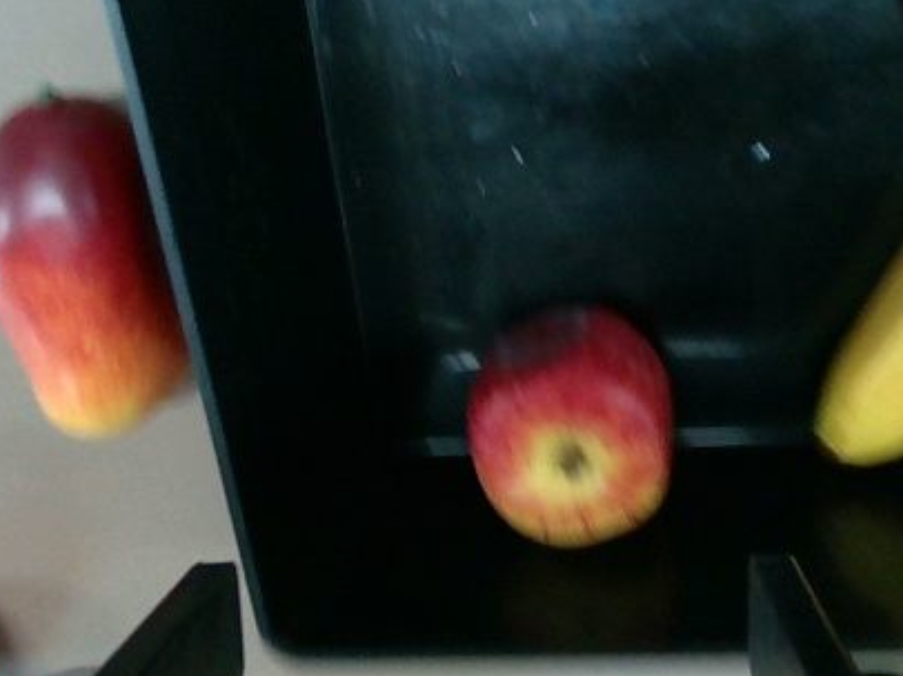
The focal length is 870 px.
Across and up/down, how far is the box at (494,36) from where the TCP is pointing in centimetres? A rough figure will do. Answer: Move 1 centimeter left and 12 centimeters up to align with the box.
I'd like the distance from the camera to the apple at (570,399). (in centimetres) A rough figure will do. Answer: Approximately 26 centimeters.
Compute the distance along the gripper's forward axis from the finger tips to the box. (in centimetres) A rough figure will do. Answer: Approx. 13 centimeters.
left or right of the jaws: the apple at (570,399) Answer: Hmm, right.
